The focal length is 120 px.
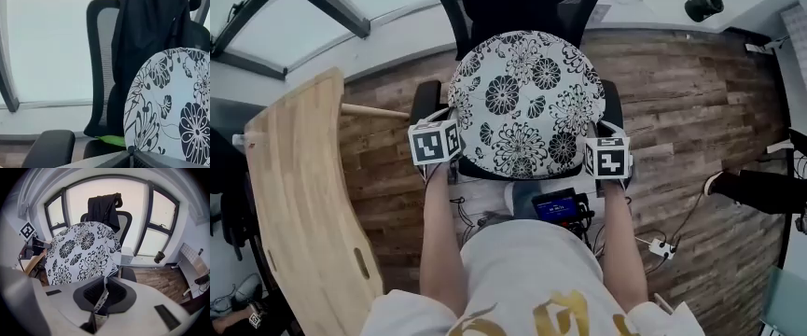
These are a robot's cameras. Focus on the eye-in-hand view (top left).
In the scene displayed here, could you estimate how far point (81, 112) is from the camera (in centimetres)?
109.5

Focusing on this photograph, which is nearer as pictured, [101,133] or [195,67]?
[195,67]

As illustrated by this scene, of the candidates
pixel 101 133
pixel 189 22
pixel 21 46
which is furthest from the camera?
pixel 21 46

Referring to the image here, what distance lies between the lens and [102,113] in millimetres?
449

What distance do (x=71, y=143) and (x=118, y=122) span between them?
27.0 centimetres

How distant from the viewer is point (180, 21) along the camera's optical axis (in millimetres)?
360

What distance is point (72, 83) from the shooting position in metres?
1.079

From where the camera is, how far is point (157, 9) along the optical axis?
0.369 m

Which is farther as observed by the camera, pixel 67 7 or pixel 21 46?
pixel 21 46

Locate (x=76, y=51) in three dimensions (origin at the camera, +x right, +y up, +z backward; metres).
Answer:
(-0.227, 0.252, -0.929)

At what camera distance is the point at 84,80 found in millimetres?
1079

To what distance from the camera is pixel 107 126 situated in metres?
0.477

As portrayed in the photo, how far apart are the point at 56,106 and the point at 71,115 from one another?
0.652 feet

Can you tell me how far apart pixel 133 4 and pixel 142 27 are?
3.29 inches

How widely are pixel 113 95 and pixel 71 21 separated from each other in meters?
0.664

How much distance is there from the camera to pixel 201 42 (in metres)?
0.405

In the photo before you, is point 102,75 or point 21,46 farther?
point 21,46

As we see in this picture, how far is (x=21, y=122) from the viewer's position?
94.2 centimetres

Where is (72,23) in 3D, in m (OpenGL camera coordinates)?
(-0.235, 0.424, -0.813)

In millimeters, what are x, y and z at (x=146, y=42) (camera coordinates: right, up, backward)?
(133, 138, -368)

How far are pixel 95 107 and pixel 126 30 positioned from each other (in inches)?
11.14

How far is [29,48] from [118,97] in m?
0.828

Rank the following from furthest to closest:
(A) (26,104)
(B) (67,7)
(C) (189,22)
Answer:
(A) (26,104)
(B) (67,7)
(C) (189,22)
